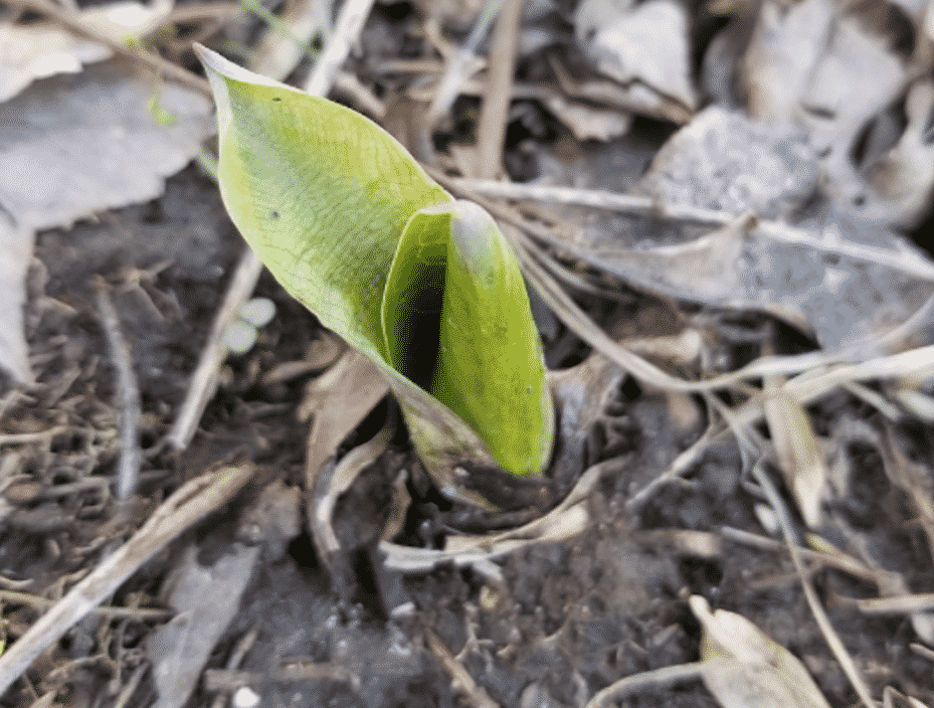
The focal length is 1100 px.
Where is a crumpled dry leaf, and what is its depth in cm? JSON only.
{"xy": [731, 166], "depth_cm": 18.5}
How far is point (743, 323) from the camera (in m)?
0.18
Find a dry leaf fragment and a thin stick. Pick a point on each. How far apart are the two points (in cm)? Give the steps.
Dry leaf fragment: pixel (337, 407), depth ≈ 16.4 cm
Thin stick: pixel (125, 396), depth ≈ 16.4 cm
Gap in the image plane ≈ 3.2 cm
Depth gap = 16.4 - 16.4 = 0.0 cm
Distance = √(gap in the image plane² + depth gap²) = √(3.2² + 0.0²) = 3.2 cm
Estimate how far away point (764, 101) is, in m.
0.19
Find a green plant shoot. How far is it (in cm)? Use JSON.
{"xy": [390, 269], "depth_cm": 13.3}
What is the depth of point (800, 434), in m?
0.17
